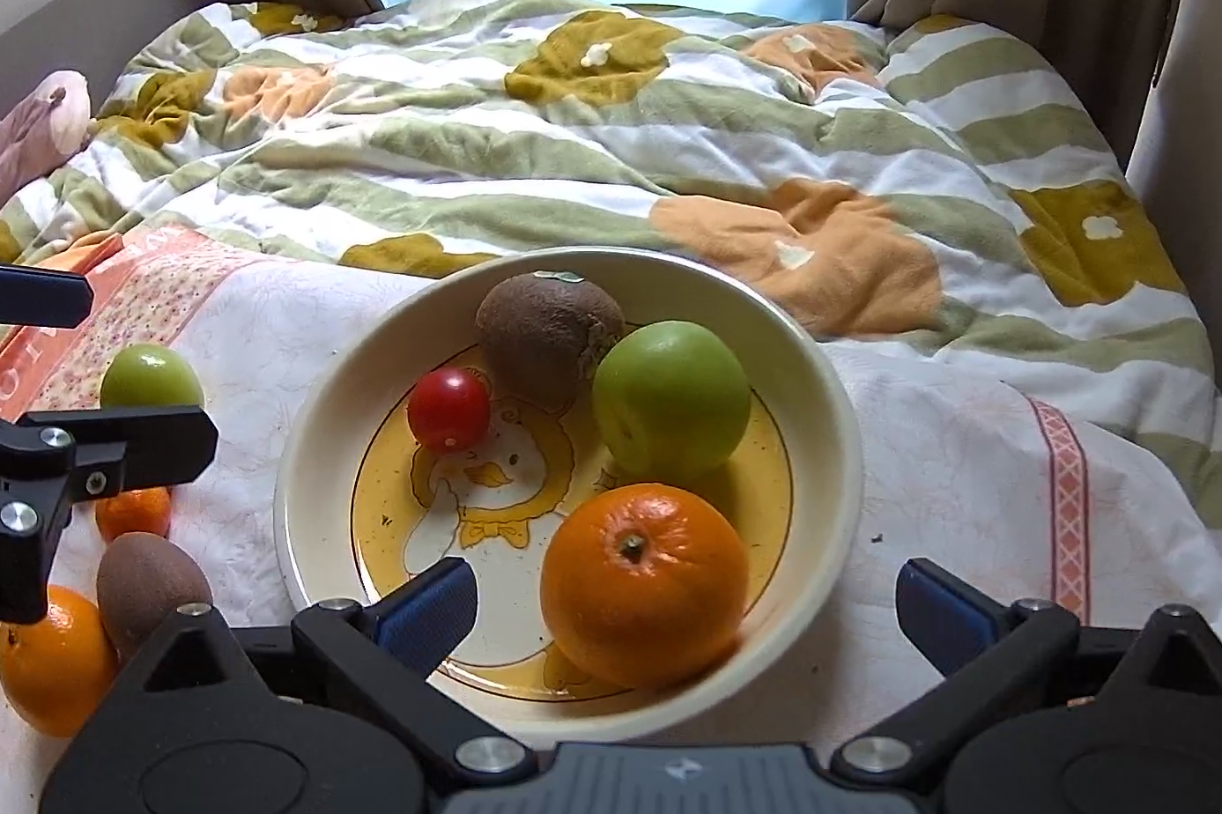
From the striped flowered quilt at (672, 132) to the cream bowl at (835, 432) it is 58.7 cm.
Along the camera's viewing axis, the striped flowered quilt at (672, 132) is 70.1 cm out.
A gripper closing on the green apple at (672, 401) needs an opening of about 5.2 cm.
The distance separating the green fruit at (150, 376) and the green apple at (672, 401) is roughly 23.1 cm.
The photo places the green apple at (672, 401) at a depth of 20.1 cm.
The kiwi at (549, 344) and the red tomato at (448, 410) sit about 4.4 cm from each other.
